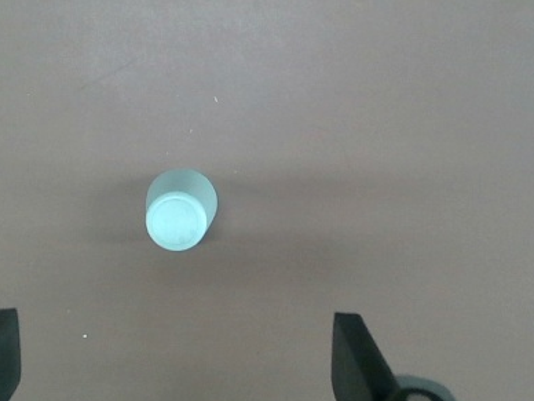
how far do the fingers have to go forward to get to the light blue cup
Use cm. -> about 32.3cm
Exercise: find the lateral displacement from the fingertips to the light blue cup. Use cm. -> left 1.9cm
